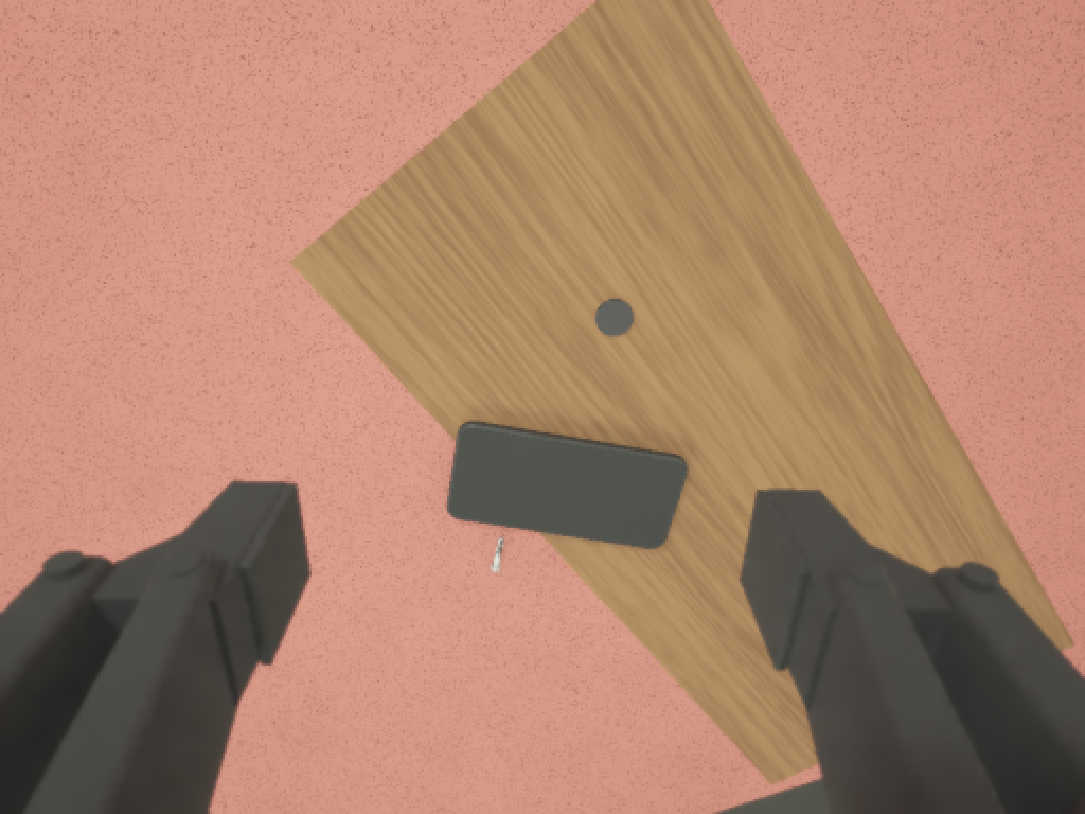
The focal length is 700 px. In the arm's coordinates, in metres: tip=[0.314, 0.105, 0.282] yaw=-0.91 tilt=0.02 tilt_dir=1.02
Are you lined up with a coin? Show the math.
Coin: pixel (615, 316)
Where the gripper would land: (535, 219)
Offset right in the picture ≈ 0.046 m
Offset up in the picture ≈ -0.052 m
Picture right, in the arm's axes = (cos(yaw), sin(yaw)) = (cos(-0.91), sin(-0.91)) = (0.614, -0.790)
Picture up, in the arm's axes = (-sin(yaw), cos(yaw)) = (0.790, 0.614)
Move = offset right × picture right + offset up × picture up = 0.046 × (0.614, -0.790) + (-0.052) × (0.790, 0.614) = (-0.013, -0.068) m
Target = tip + move = (0.314, 0.105) + (-0.013, -0.068) = (0.301, 0.037) m
Length of the move = √((-0.013)² + (-0.068)²) = 0.069 m
Lined up (within 0.02 m)? 0.069 ≥ 0.02, so no
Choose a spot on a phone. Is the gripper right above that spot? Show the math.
Phone: pixel (564, 484)
Where the gripper would land: (535, 219)
Offset right in the picture ≈ 0.021 m
Offset up in the picture ≈ -0.158 m
Picture right, in the arm's axes = (cos(yaw), sin(yaw)) = (cos(-0.91), sin(-0.91)) = (0.614, -0.790)
Picture up, in the arm's axes = (-sin(yaw), cos(yaw)) = (0.790, 0.614)
Move = offset right × picture right + offset up × picture up = 0.021 × (0.614, -0.790) + (-0.158) × (0.790, 0.614) = (-0.112, -0.114) m
Target = tip + move = (0.314, 0.105) + (-0.112, -0.114) = (0.202, -0.009) m
Length of the move = √((-0.112)² + (-0.114)²) = 0.160 m
Lined up (within 0.02 m)? 0.160 ≥ 0.02, so no
